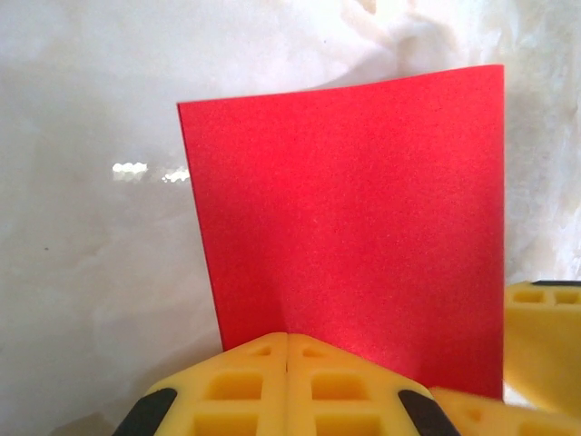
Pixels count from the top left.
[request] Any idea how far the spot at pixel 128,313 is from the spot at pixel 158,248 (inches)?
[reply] 0.6 in.
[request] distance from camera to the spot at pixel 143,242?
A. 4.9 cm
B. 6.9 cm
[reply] B
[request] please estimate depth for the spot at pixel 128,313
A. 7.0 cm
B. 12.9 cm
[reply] A
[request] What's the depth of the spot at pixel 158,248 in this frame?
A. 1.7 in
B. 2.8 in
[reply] B
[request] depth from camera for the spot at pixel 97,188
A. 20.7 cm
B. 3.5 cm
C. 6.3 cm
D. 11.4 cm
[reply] C
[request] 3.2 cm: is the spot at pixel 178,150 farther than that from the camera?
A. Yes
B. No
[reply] A
